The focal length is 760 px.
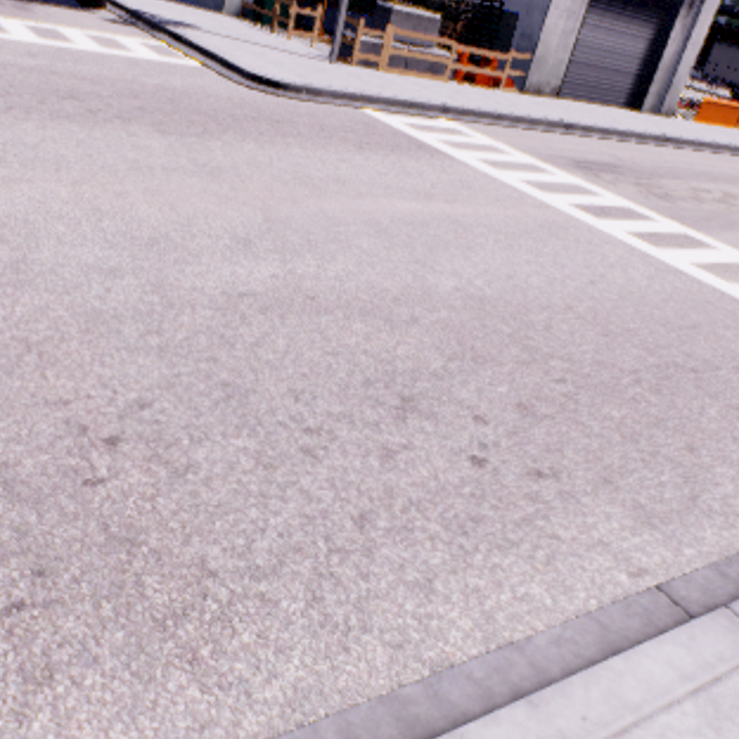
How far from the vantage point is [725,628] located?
4.22 meters

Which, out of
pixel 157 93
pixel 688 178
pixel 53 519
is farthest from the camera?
pixel 688 178

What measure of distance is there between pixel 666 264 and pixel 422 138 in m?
6.97

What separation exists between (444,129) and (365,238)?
10.1 m

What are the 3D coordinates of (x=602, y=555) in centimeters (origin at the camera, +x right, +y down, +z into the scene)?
(156, 126, 506)

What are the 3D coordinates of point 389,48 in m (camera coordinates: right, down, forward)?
(0.57, -9.74, 24.06)

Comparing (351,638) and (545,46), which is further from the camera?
(545,46)

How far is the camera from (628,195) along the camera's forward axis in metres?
16.9

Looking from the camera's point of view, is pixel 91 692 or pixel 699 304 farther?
pixel 699 304

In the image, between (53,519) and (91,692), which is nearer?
(91,692)

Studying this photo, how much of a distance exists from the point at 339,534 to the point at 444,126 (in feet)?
54.1

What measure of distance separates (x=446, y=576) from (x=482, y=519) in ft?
2.31

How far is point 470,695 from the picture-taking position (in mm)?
3651

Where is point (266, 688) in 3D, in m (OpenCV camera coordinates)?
(-0.49, 1.52, 3.49)

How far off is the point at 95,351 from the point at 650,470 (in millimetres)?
4559

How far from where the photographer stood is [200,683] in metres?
3.43

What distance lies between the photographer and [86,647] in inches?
136

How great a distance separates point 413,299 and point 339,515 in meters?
4.07

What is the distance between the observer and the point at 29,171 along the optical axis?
30.4 feet

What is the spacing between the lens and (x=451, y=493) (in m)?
5.28

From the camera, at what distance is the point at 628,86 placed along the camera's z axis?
103 feet

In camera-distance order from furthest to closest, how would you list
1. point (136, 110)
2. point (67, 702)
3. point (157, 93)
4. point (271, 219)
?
point (157, 93)
point (136, 110)
point (271, 219)
point (67, 702)

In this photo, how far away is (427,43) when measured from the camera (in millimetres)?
25042
